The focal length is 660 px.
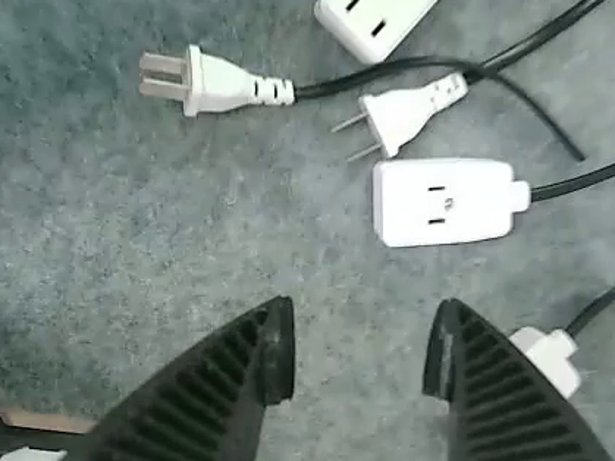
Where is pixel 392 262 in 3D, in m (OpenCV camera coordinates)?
(0.034, 0.012, 0.259)

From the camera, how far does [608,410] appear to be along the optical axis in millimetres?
274

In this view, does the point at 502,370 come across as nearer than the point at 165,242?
Yes

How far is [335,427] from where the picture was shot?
10.66 inches

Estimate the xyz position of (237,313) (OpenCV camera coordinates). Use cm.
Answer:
(-2.7, 3.2, 25.8)

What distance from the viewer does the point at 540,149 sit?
9.98 inches

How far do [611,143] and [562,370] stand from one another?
0.091 metres

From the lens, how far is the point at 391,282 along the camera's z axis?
261 mm

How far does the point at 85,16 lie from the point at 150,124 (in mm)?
42

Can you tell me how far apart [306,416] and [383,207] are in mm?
93

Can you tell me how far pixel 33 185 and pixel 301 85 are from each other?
0.102m

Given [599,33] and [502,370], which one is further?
[599,33]

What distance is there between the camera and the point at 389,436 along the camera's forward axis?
27.4 cm

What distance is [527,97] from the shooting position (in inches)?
9.67

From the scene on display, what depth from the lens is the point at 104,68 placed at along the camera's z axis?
0.238m

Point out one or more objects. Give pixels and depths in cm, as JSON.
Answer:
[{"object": "ribbed plug", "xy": [204, 82], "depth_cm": 22.9}, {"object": "single socket", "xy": [442, 200], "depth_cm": 23.8}, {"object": "small plug", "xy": [405, 116], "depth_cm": 23.9}]

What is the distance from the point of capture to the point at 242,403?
0.358 ft

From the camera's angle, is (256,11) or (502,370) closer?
(502,370)
